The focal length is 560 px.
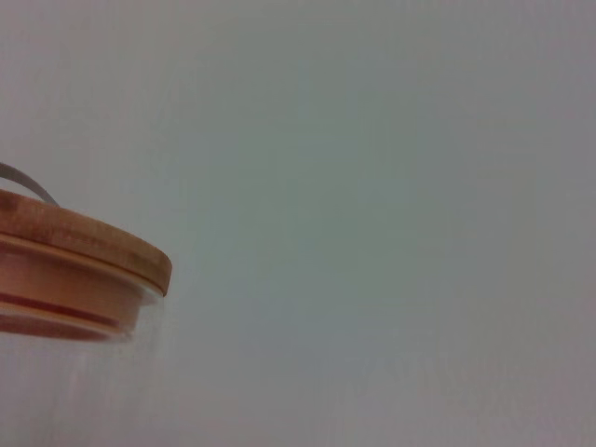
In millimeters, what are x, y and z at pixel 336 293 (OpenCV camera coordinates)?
(18, 39, 316)

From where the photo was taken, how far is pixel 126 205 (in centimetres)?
34.1

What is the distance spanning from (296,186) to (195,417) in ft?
0.461

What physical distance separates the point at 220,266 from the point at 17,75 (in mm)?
180

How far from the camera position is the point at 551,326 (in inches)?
11.85

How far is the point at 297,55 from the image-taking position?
35.9cm

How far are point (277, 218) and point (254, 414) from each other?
11.0 cm

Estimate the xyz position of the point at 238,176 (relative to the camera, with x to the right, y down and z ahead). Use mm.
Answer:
(-40, -29, 340)

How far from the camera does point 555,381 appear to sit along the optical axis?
0.294 m

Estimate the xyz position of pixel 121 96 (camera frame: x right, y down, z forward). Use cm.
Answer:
(-11.5, -8.1, 35.9)

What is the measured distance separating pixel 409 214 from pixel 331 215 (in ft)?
0.148

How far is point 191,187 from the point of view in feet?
1.117

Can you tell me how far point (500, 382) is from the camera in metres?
0.296

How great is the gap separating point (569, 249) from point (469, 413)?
104 millimetres

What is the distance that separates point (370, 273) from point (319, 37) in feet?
0.509

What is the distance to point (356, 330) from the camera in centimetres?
31.1

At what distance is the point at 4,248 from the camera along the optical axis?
0.171 m

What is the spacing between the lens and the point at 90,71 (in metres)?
0.362
